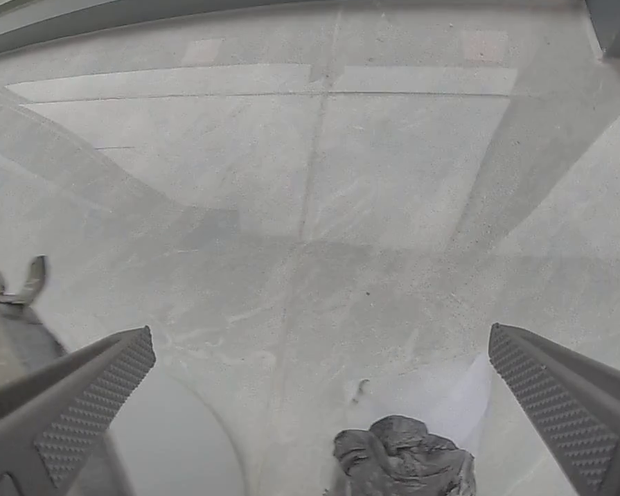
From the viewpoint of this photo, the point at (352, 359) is 25cm away.
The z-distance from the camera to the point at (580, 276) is 22cm.
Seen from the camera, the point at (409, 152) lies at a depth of 26cm.
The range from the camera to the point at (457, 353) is 24cm.
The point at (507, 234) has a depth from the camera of 24cm.
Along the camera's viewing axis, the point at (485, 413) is 23cm out.
